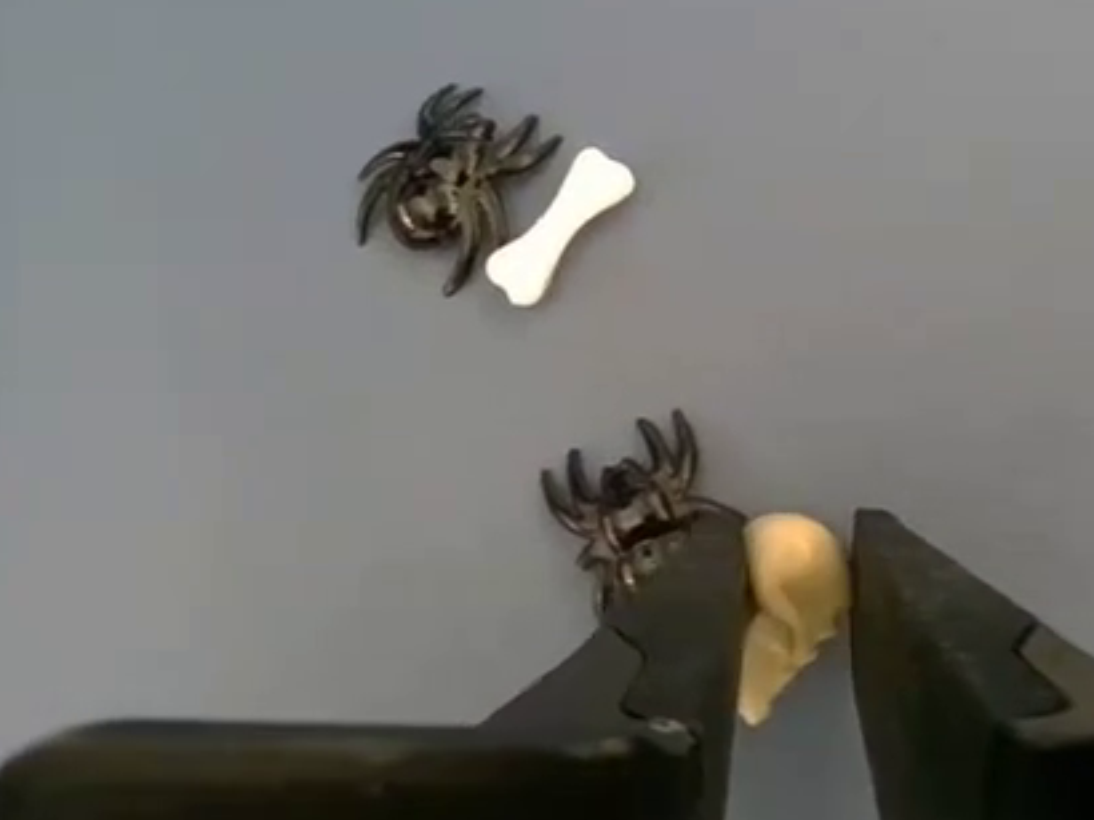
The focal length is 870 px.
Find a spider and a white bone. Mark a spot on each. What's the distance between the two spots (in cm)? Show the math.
Spider: pixel (430, 177), depth: about 13.1 cm
White bone: pixel (596, 188), depth: about 12.5 cm
Offset across the image: about 2.6 cm
Depth offset = 13.1 - 12.5 = 0.6 cm
Straight-line distance = sqrt(offset across the image^2 + depth offset^2) = sqrt(2.6^2 + 0.6^2) = 2.7 cm
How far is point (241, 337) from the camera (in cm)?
13.3
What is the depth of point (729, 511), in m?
0.11
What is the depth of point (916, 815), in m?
0.07
